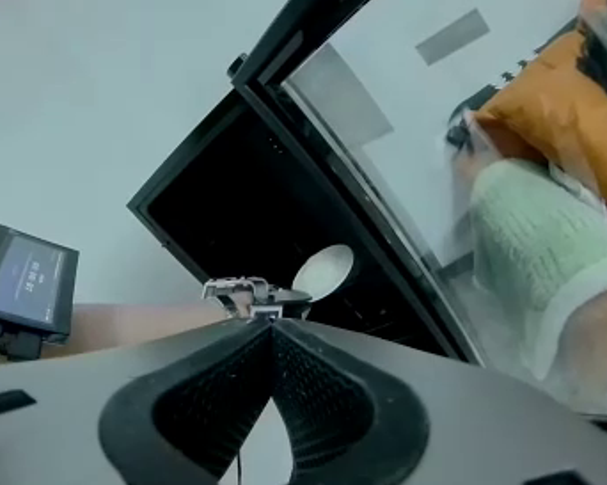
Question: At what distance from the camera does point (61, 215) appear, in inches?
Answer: 22.6 in from the camera.

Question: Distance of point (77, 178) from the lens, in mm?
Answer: Around 645 mm.

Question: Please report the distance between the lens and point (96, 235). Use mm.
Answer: Around 654 mm.

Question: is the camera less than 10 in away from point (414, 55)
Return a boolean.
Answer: True

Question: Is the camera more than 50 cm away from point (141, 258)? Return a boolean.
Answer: True

